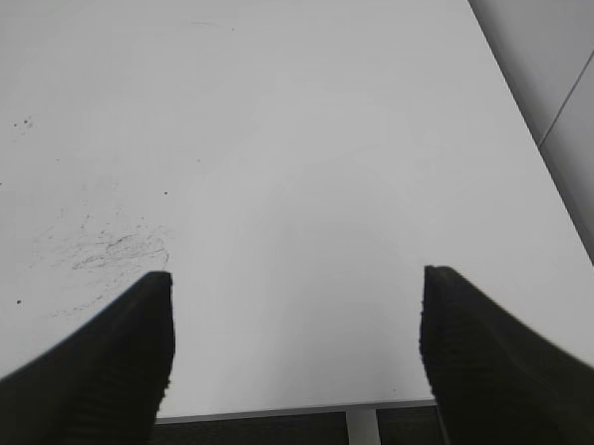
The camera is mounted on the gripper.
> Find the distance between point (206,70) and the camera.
520 mm
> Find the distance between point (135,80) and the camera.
511 mm
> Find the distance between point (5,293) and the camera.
380 mm
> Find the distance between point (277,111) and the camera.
486 mm
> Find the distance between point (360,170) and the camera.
443 mm
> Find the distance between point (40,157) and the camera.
454 mm
